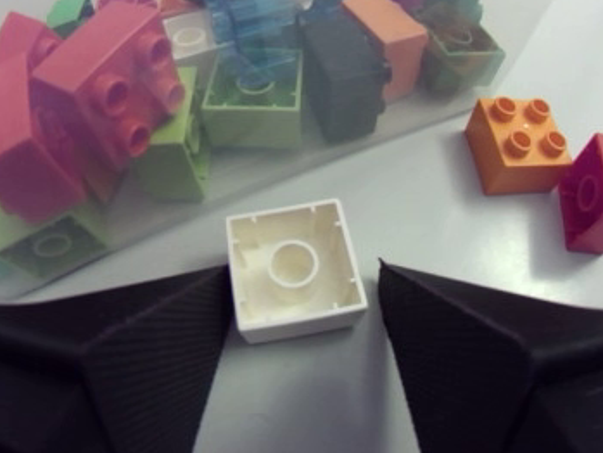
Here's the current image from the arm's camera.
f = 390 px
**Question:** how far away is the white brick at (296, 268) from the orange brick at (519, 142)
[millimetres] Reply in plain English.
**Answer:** From the orange brick at (519, 142) to the white brick at (296, 268) it is 88 millimetres.

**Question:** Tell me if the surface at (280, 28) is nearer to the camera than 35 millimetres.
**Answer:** no

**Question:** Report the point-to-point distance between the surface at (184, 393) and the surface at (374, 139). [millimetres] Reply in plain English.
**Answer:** The vector from the surface at (184, 393) to the surface at (374, 139) has a length of 102 millimetres.

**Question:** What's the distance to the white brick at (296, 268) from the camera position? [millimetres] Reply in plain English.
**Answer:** Relative to the camera, the white brick at (296, 268) sits at a depth of 99 millimetres.

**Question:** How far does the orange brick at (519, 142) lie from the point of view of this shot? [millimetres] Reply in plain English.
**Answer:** The photo places the orange brick at (519, 142) at a depth of 119 millimetres.

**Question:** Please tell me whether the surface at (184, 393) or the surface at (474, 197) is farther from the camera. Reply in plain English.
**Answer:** Of the surface at (184, 393) and the surface at (474, 197), the more remote from the camera is the surface at (474, 197).

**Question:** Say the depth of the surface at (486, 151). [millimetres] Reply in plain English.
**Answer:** Relative to the camera, the surface at (486, 151) sits at a depth of 127 millimetres.

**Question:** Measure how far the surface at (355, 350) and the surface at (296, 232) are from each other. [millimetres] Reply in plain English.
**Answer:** The distance of the surface at (355, 350) from the surface at (296, 232) is about 39 millimetres.

